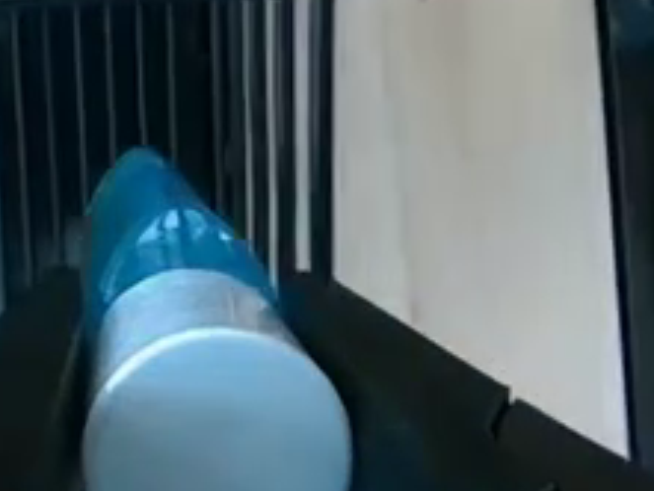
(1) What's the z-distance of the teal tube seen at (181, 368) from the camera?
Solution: about 3.1 in
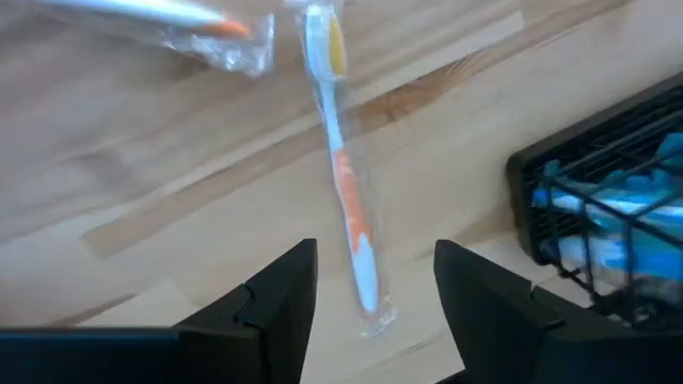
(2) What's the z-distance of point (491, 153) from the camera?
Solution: about 7.9 in
